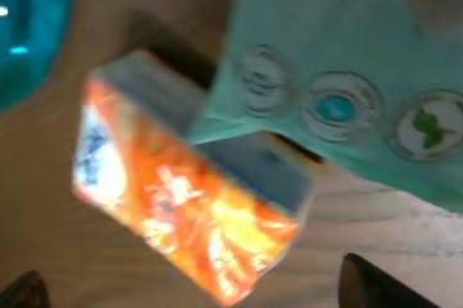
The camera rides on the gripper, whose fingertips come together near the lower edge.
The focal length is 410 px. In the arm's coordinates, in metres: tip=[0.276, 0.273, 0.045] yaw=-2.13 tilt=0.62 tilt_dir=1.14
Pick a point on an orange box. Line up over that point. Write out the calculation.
Orange box: at (192, 188)
Spot straight below the gripper: (238, 236)
Offset right in the image ~ -0.015 m
Offset up in the image ~ 0.011 m
Image right, in the arm's axes = (cos(yaw), sin(yaw)) = (cos(-2.13), sin(-2.13)) = (-0.531, -0.848)
Image up, in the arm's axes = (-sin(yaw), cos(yaw)) = (0.848, -0.531)
Move = offset right * image right + offset up * image up = -0.015 * (-0.531, -0.848) + 0.011 * (0.848, -0.531) = (0.017, 0.007) m
New position = tip + move = (0.276, 0.273) + (0.017, 0.007) = (0.293, 0.280) m
Length of the move = sqrt(0.017**2 + 0.007**2) = 0.018 m
Lined up already (within 0.02 m)? 0.018 < 0.02, so yes
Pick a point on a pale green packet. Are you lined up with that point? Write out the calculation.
Pale green packet: at (388, 50)
Spot straight below the gripper: (238, 236)
Offset right in the image ~ 0.027 m
Offset up in the image ~ 0.058 m
Image right, in the arm's axes = (cos(yaw), sin(yaw)) = (cos(-2.13), sin(-2.13)) = (-0.531, -0.848)
Image up, in the arm's axes = (-sin(yaw), cos(yaw)) = (0.848, -0.531)
Move = offset right * image right + offset up * image up = 0.027 * (-0.531, -0.848) + 0.058 * (0.848, -0.531) = (0.035, -0.054) m
New position = tip + move = (0.276, 0.273) + (0.035, -0.054) = (0.311, 0.219) m
Length of the move = sqrt(0.035**2 + (-0.054)**2) = 0.064 m
Lined up (within 0.02 m)? 0.064 >= 0.02, so no
